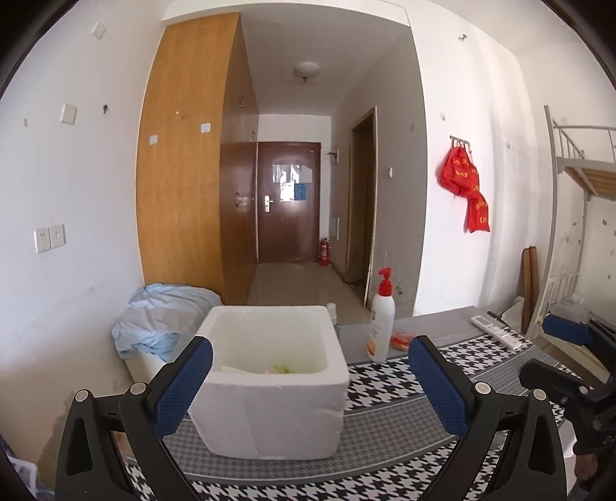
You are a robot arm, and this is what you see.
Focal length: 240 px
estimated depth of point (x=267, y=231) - 381 cm
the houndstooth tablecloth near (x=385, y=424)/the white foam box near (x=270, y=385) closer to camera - the white foam box
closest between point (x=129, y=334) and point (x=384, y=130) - point (x=129, y=334)
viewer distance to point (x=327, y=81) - 217 cm
